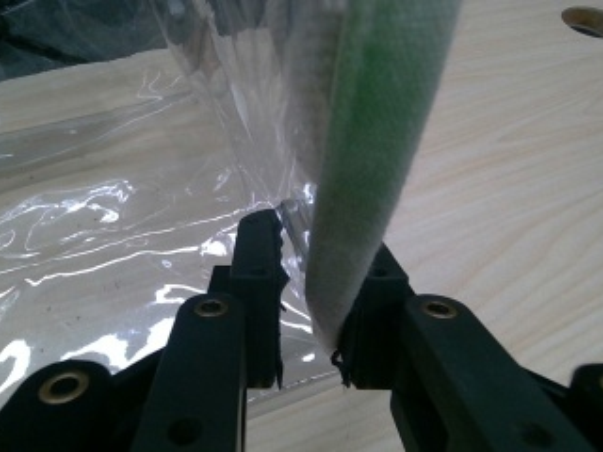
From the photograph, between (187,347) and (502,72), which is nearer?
(187,347)

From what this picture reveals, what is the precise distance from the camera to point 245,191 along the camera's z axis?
0.229 meters

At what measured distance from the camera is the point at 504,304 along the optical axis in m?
0.203

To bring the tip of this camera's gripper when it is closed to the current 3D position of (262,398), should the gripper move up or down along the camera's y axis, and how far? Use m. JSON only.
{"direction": "down", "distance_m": 0.064}

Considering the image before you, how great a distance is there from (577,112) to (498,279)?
160 mm

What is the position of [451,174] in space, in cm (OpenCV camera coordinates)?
(8.8, -3.1, 25.0)

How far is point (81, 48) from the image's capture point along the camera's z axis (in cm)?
28.4

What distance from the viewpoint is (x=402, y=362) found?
8.1 cm

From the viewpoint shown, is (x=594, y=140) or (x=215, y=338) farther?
(x=594, y=140)

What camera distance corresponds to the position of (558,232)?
231mm

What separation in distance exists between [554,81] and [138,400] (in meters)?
0.350

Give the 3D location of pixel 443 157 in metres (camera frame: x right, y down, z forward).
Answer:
(0.086, -0.042, 0.258)

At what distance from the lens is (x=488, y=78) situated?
309 millimetres

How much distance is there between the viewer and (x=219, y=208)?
0.727ft

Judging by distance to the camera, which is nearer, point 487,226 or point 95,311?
point 95,311

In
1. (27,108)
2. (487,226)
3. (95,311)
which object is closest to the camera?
(95,311)

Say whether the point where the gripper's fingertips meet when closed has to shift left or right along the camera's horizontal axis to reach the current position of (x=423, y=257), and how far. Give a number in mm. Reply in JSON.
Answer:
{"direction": "right", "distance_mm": 62}

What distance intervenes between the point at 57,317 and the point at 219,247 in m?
0.081

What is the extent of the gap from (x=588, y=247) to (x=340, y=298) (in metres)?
0.206

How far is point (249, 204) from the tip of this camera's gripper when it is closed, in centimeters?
11.6

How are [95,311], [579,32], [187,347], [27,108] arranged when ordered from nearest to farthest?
[187,347] < [95,311] < [27,108] < [579,32]

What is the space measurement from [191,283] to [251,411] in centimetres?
6.5

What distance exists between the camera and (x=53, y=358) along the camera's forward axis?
0.167m

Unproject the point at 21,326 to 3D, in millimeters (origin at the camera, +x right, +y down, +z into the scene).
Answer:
(-126, 46, 173)

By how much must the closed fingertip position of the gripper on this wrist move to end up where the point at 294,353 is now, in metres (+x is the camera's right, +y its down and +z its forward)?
(-0.003, 0.049, 0.067)

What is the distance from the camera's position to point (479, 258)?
8.55 inches

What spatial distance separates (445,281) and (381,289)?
0.455 feet
